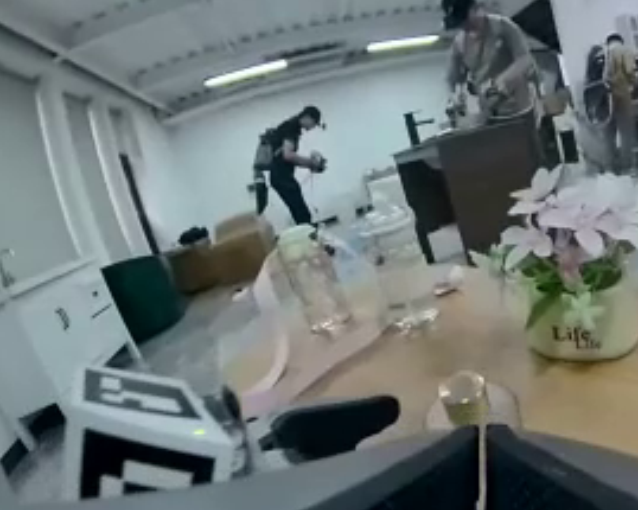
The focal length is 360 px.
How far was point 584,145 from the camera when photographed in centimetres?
311.6

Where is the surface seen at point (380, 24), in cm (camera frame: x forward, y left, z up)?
(431.8, -58.1, 301.6)

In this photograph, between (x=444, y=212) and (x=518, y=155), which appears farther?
(x=444, y=212)

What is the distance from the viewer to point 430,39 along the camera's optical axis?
170.32 inches

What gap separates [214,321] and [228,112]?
3437 mm

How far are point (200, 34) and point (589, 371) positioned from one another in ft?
16.131

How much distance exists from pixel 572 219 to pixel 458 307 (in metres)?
0.311

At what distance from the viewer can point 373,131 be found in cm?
490.1

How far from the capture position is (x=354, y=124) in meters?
4.915

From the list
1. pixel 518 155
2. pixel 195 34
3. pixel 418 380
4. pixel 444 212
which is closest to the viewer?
pixel 418 380

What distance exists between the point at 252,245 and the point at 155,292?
3.498ft

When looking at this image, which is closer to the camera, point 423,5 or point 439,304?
point 439,304

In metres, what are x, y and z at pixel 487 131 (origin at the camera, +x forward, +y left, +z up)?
(1.367, -0.676, 0.540)

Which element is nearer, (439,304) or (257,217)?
(439,304)

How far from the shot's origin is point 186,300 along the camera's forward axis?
419.4 cm

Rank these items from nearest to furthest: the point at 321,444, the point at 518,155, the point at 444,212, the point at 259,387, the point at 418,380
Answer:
the point at 321,444
the point at 418,380
the point at 259,387
the point at 518,155
the point at 444,212

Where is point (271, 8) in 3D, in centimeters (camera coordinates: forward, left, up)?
(381.8, 72.6, 268.6)

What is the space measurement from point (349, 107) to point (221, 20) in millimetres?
1950

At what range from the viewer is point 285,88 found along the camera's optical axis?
16.554 ft

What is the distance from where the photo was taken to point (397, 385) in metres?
0.404

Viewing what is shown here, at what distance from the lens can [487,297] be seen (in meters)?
0.502

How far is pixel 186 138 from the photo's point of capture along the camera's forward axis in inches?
212.16

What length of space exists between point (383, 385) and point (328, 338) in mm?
203
